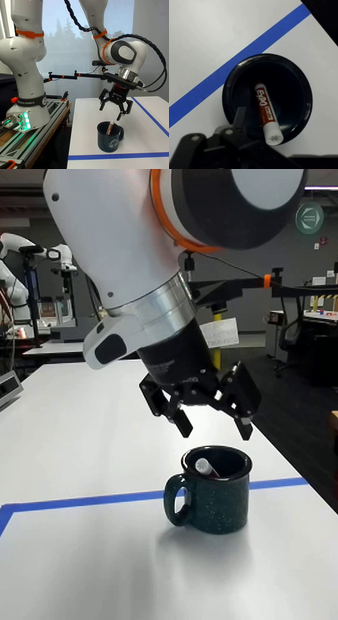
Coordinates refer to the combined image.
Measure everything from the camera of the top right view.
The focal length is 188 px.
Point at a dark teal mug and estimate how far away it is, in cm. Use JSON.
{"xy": [308, 102], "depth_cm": 21.7}
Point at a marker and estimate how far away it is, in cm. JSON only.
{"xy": [267, 112], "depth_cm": 21.5}
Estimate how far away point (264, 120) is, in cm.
20.9
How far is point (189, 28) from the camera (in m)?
0.29
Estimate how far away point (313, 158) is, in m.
0.10
